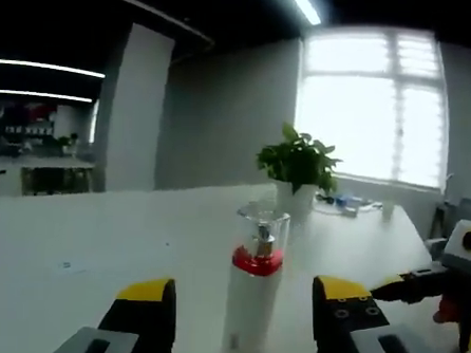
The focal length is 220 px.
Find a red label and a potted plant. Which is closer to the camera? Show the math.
Red label: at (258, 265), depth ≈ 16.9 cm
Potted plant: at (300, 165), depth ≈ 85.5 cm
Comparison: 16.9 < 85.5
Closer to the camera: red label
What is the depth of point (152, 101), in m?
2.594
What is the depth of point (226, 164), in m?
2.901
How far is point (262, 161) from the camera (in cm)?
102.7
